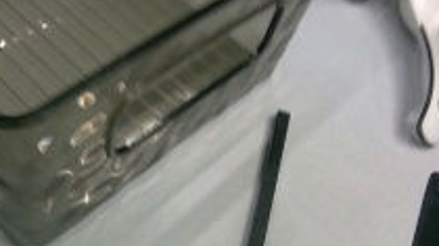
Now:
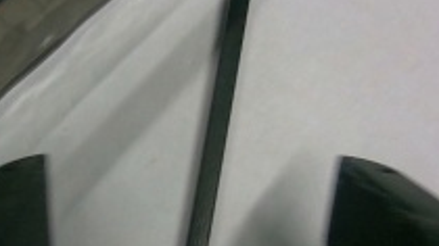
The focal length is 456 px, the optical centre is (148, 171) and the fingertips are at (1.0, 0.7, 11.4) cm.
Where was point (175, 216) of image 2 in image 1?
out of view
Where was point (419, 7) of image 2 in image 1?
[394, 165]
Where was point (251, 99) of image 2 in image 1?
[282, 212]
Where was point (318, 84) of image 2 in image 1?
[326, 208]
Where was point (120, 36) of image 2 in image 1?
[197, 160]
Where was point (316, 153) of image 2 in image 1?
out of view
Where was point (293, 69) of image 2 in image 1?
[310, 196]
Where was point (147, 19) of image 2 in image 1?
[215, 151]
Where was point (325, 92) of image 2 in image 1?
[330, 214]
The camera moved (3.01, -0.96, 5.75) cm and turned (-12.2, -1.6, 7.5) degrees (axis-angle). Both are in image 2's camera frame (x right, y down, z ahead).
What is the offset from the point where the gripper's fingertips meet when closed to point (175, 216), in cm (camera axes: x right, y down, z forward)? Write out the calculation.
Match in image 1: out of view, so can't triangulate
Estimated depth ≈ 11.2 cm
Right of the camera = (x - centre x) · depth / focal length = (175 - 148) · 11.2 / 456 = 0.7 cm
Down from the camera = (y - centre y) · depth / focal length = (216 - 171) · 11.2 / 456 = 1.1 cm
Offset = (right, down, depth) - fingertips = (0.7, 1.1, 11.2) - (1.0, 0.7, 11.4) = (-0.3, 0.4, -0.2) cm
Between the fingers? yes
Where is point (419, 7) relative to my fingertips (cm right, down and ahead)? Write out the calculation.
Match in image 1: (394, 165)
Lens distortion: small, but the shift is too small to rely on once the turn is undone
Estimated depth ≈ 14.1 cm
Right of the camera ≈ 8.5 cm
Down from the camera ≈ -5.2 cm
Offset = (right, down, depth) - fingertips = (8.5, -5.2, 14.1) - (1.0, 0.7, 11.4) = (7.5, -5.9, 2.7) cm
Between the fingers? no
